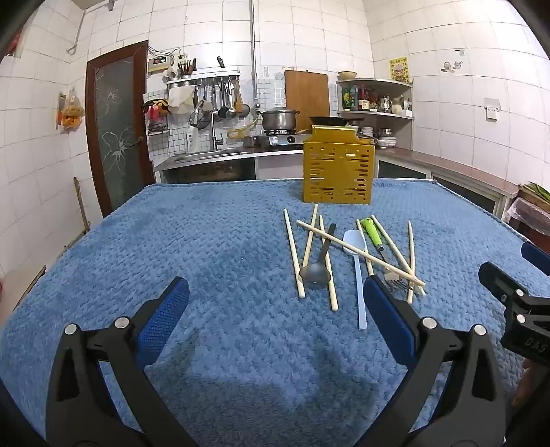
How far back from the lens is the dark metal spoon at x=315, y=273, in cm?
23.4 cm.
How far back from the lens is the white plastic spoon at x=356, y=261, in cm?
26.1 cm.
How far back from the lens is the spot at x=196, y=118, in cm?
124.2 cm.
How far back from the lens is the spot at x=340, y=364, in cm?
14.1 cm.
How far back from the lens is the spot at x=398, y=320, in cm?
6.6 cm.
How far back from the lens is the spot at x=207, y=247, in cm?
30.5 cm.
